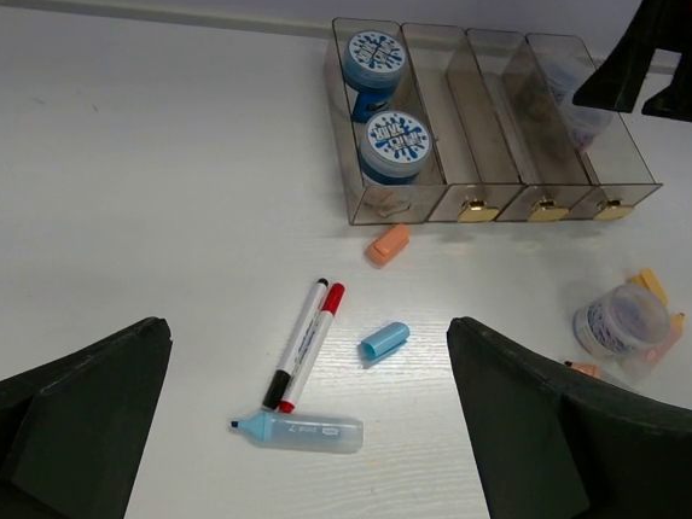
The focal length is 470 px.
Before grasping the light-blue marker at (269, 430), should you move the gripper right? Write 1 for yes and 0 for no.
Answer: 0
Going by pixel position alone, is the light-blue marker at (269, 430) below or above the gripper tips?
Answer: below
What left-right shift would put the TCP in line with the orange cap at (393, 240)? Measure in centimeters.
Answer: 7.0 cm right
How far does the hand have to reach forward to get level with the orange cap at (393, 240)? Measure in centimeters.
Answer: ~22.4 cm
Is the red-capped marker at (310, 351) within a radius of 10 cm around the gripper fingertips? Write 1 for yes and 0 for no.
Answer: 0
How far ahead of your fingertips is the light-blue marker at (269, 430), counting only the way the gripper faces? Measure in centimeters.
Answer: ~5.3 cm
